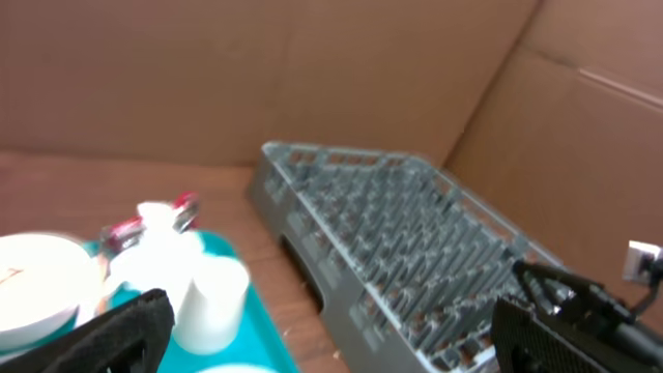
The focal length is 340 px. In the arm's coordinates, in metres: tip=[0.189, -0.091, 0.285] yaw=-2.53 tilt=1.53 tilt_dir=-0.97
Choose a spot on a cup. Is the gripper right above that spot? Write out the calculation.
Cup: pixel (211, 300)
Where the gripper would land: below the picture
Error right in the picture ≈ -0.045 m
Error up in the picture ≈ 0.177 m
Picture right, in the arm's axes = (cos(yaw), sin(yaw)) = (cos(-2.53), sin(-2.53)) = (-0.819, -0.574)
Picture up, in the arm's axes = (-sin(yaw), cos(yaw)) = (0.574, -0.819)
Move = error right · picture right + error up · picture up = -0.045 · (-0.819, -0.574) + 0.177 · (0.574, -0.819) = (0.138, -0.119) m
Target = tip + move = (0.189, -0.091) + (0.138, -0.119) = (0.327, -0.210) m
Length of the move = √(0.138² + (-0.119)²) = 0.182 m
Lined up (within 0.02 m)? 0.182 ≥ 0.02, so no
